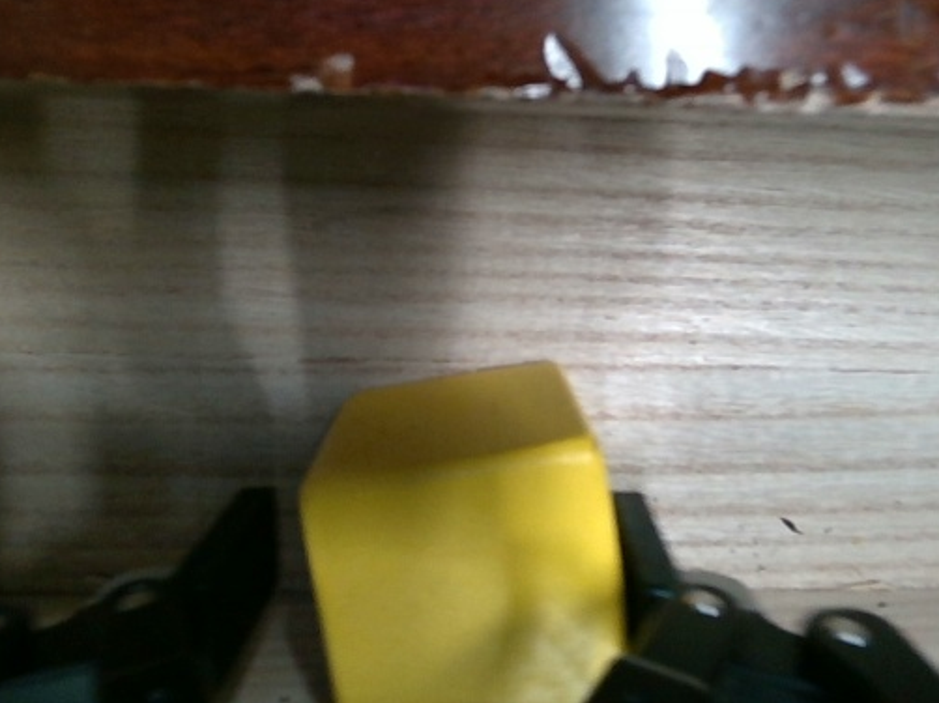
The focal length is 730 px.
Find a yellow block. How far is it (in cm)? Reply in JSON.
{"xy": [457, 500], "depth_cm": 11.9}
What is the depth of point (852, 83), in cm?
7.0
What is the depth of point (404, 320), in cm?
16.0
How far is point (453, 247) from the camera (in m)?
0.159
